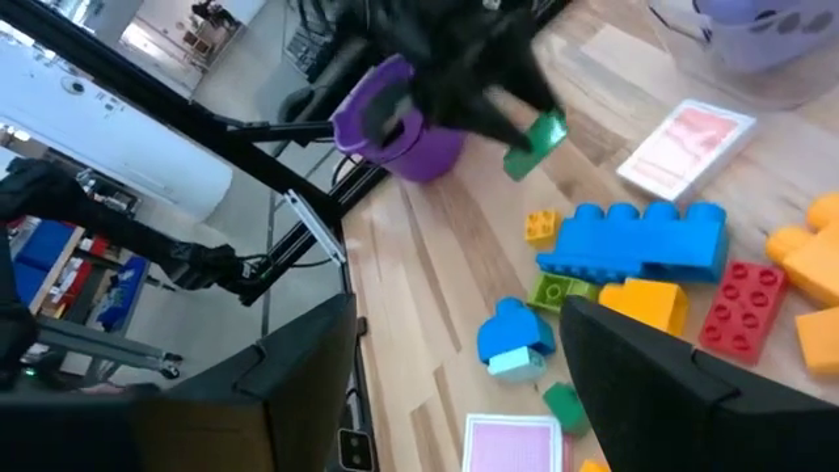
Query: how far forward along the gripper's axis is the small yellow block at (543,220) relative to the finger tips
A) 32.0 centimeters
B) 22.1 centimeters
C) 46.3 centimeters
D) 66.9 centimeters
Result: A
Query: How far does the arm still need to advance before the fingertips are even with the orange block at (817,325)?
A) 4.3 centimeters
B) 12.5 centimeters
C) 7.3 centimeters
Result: B
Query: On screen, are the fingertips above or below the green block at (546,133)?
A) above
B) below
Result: B
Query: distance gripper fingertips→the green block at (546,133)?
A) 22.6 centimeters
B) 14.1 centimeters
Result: A
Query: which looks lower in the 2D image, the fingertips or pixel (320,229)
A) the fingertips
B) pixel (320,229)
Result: A
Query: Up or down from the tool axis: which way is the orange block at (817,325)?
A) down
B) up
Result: A
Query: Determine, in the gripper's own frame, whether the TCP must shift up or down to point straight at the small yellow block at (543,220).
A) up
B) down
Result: B
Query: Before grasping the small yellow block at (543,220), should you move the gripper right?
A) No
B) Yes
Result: B
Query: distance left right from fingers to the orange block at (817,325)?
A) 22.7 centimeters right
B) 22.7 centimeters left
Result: A
